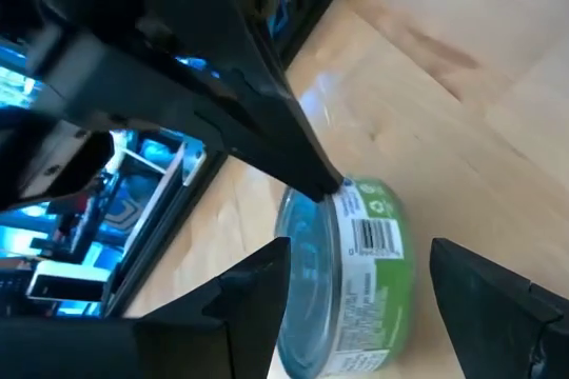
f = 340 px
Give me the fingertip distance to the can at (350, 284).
Approximately 1.1 centimeters.
